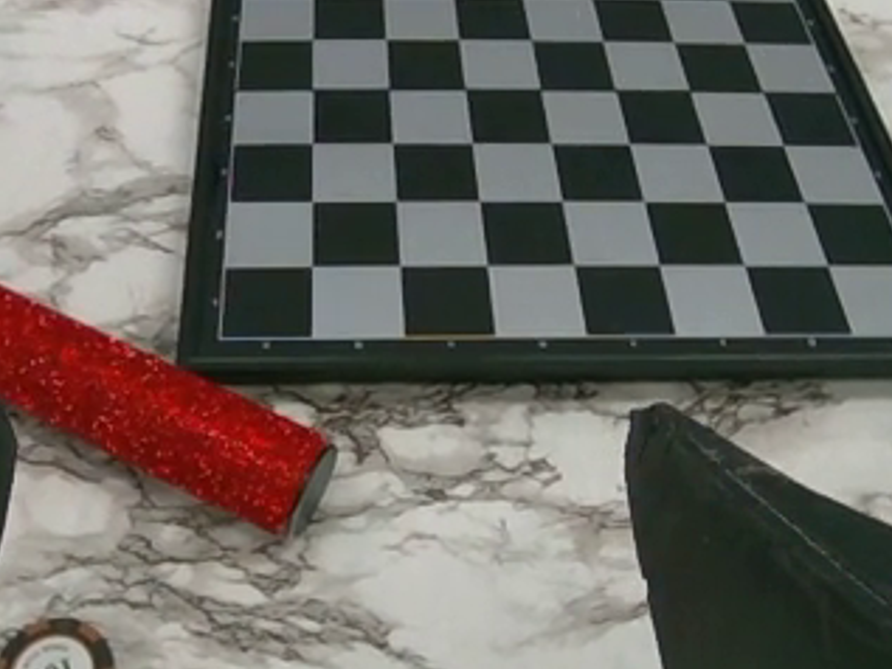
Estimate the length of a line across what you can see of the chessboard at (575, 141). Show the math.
Physical size ~ 31.3 cm
Endpoints: (198, 141), (887, 141)
Size in the image = 887 - 198 = 689 px
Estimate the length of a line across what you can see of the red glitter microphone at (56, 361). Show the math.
Physical size ~ 3.7 cm
Endpoints: (31, 413), (77, 320)
Size in the image = sqrt((77 - 31)**2 + (413 - 320)**2) = 104 px
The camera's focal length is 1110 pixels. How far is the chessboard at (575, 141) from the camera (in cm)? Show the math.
Depth = focal length * physical size / size in the image = 1110 * 31.3 / 689 = 50.4 cm
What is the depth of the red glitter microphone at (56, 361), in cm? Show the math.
Depth = focal length * physical size / size in the image = 1110 * 3.7 / 104 = 39.5 cm
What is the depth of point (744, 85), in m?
0.523
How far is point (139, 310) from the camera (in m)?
0.458
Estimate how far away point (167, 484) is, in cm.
40.7
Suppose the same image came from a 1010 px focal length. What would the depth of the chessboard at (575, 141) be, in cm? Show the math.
Depth = focal length * physical size / size in the image = 1010 * 31.3 / 689 = 45.9 cm
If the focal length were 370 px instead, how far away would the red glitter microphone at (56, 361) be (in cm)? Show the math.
Depth = focal length * physical size / size in the image = 370 * 3.7 / 104 = 13.2 cm
